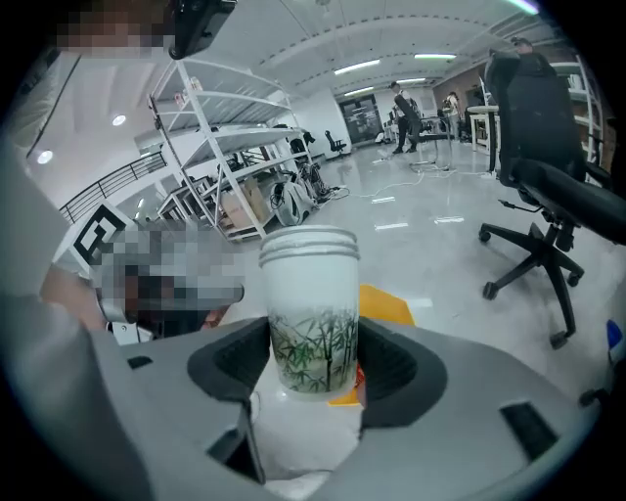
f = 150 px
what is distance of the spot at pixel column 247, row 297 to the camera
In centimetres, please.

85 cm

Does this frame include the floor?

yes

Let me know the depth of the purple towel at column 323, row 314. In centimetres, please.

can't see any purple towel

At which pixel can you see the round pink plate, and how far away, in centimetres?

not in view

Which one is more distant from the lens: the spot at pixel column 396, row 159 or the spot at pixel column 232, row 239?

the spot at pixel column 396, row 159

